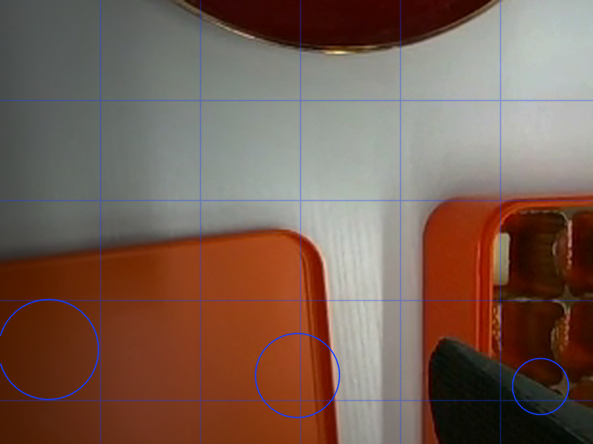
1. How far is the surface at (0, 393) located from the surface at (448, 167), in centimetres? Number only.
25.2
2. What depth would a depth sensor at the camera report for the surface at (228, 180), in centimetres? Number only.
36.7
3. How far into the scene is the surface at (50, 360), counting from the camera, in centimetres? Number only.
34.0
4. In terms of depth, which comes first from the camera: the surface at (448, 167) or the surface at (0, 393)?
surface at (0, 393)
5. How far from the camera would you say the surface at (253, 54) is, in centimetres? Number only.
36.8
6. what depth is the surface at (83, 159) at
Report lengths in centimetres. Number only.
34.3
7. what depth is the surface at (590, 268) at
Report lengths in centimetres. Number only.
39.3
